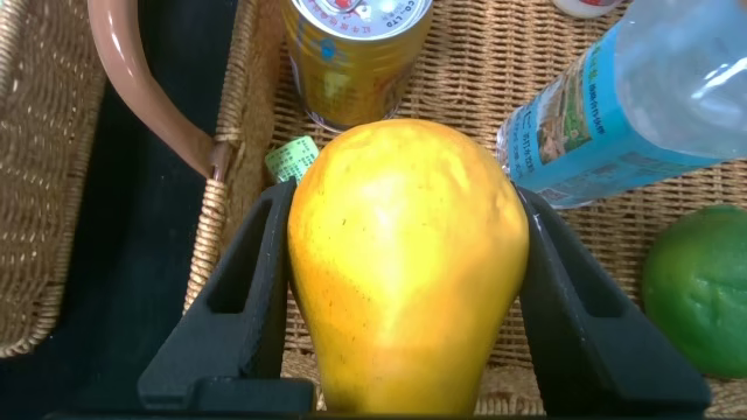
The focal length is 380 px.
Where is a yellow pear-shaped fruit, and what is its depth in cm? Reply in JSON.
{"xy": [409, 231], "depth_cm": 8.5}
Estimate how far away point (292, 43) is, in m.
0.16
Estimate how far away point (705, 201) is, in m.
0.24
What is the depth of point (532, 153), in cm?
18.7
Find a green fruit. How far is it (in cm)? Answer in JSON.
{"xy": [696, 263], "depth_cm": 18.4}
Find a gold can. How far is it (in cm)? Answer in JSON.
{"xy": [356, 39], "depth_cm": 14.3}
